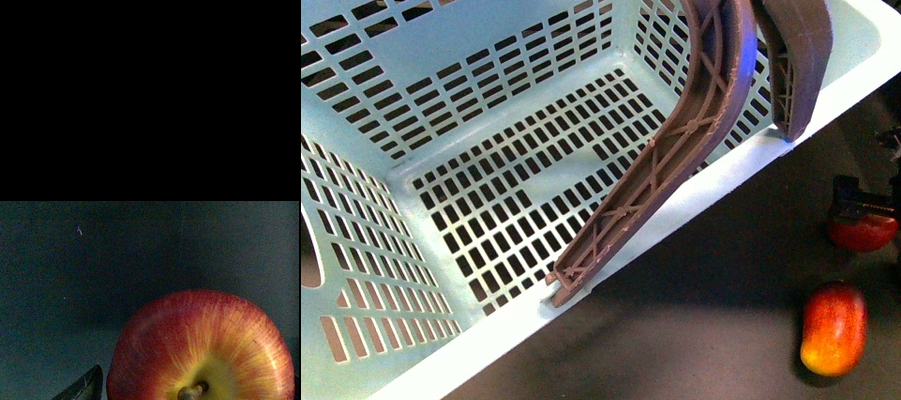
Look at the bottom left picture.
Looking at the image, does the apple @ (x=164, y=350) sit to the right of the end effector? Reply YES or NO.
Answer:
NO
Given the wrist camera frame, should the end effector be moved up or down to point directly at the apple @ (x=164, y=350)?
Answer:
The answer is up.
